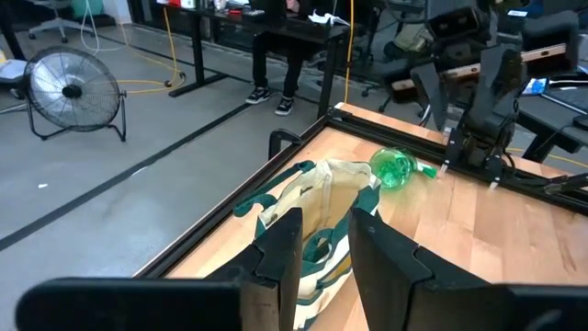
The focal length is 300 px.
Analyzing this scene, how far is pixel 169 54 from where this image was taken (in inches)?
150.93

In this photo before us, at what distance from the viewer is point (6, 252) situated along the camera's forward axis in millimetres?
1363

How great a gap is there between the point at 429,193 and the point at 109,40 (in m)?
4.795

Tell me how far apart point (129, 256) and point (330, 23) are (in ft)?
6.960

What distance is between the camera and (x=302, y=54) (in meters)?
2.513

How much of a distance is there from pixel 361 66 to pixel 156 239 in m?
2.992

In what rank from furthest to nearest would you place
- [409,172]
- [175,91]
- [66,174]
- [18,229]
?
1. [175,91]
2. [66,174]
3. [18,229]
4. [409,172]

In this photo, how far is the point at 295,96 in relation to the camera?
304.8 cm

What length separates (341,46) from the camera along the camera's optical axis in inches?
93.21

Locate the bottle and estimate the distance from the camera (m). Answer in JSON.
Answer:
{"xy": [395, 170], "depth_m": 0.590}

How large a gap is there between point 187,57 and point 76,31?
6.209 feet

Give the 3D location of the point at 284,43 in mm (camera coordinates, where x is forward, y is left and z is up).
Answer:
(2568, 108, 1079)

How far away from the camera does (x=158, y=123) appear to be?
8.007ft

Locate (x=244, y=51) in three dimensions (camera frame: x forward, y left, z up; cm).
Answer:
(421.5, 73.8, 165.5)

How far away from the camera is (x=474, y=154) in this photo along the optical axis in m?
0.671

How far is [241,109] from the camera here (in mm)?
2764

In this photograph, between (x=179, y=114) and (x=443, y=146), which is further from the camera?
(x=179, y=114)

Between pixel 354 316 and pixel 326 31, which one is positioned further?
pixel 326 31

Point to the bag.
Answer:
[312, 216]
